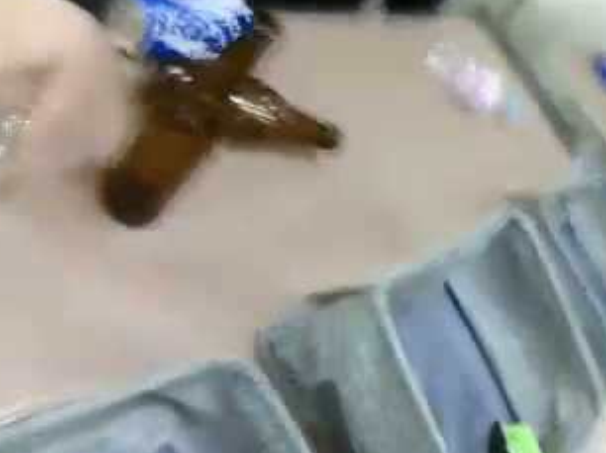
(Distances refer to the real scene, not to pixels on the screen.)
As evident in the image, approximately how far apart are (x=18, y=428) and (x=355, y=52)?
644 millimetres

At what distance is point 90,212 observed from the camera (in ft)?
1.626

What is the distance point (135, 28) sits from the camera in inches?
24.48

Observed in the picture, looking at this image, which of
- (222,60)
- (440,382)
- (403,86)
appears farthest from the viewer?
(403,86)

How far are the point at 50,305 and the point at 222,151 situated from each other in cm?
22.7

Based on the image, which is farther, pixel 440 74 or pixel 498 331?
pixel 440 74

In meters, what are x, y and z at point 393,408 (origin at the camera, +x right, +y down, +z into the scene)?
(0.059, 0.116, 0.448)

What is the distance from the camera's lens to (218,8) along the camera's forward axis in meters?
0.638

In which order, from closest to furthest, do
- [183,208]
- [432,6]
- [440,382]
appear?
[183,208], [440,382], [432,6]

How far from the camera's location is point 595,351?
72.2 cm

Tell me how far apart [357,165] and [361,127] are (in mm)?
59

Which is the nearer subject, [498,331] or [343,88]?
[498,331]

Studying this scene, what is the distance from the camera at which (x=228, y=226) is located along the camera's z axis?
57.2 centimetres

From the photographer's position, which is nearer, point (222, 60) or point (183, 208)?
point (222, 60)

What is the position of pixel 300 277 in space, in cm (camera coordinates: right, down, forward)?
(-0.2, 4.2, 59.1)

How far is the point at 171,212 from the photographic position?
0.543 metres

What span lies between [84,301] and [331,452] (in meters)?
0.201

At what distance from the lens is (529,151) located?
100.9cm

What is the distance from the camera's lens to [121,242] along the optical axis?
50.0 centimetres

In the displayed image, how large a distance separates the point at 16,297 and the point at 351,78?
19.47 inches

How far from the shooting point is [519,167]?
958 mm

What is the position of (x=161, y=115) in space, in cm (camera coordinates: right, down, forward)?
(-8.9, -7.1, 44.5)

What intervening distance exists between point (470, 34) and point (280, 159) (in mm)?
591
